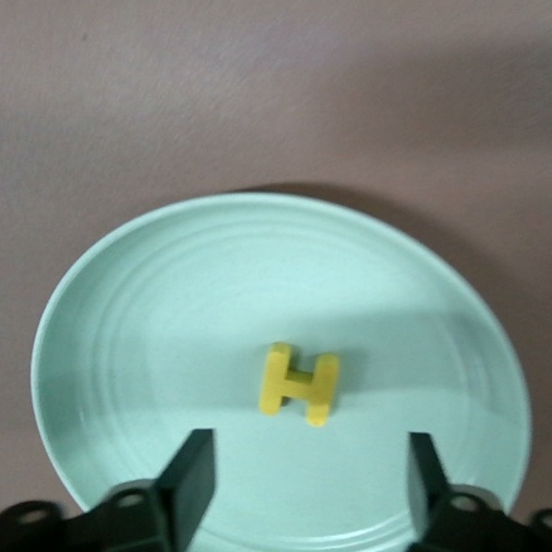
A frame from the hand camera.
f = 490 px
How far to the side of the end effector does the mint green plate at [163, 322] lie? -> 6.5 centimeters to the left.
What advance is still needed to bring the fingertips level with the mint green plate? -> 4.5 centimeters.
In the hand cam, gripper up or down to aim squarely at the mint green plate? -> Up.
